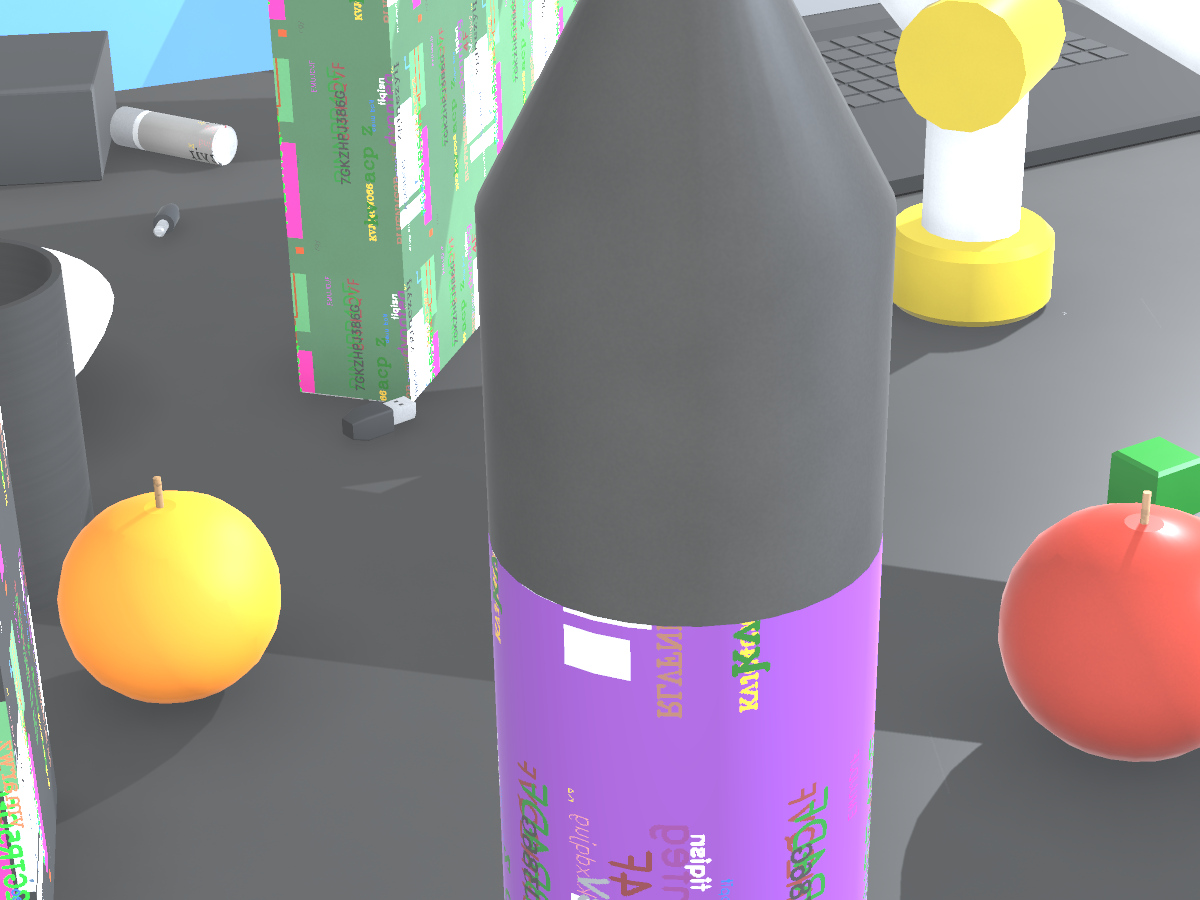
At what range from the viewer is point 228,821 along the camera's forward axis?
0.678 m

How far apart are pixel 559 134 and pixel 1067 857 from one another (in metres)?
0.307

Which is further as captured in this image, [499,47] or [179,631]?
[499,47]

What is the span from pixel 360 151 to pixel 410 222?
37mm

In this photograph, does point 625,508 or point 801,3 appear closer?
point 625,508

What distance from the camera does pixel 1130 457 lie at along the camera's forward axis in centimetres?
82.9

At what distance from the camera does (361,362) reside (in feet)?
3.054

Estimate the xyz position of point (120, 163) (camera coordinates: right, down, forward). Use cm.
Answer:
(-25.3, -15.1, 120.5)

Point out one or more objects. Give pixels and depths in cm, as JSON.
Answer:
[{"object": "plug", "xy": [377, 418], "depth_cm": 90.3}, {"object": "battery", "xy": [173, 135], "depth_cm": 119.9}]

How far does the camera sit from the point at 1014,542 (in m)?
0.823

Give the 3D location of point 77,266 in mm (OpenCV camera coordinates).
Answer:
(-219, -77, 961)

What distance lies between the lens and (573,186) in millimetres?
447

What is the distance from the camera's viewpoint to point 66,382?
776 millimetres

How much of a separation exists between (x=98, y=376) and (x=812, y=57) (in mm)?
570

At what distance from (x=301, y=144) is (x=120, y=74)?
511 millimetres

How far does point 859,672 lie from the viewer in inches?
19.84

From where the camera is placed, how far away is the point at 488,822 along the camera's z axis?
67.6cm

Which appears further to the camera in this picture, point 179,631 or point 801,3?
point 801,3
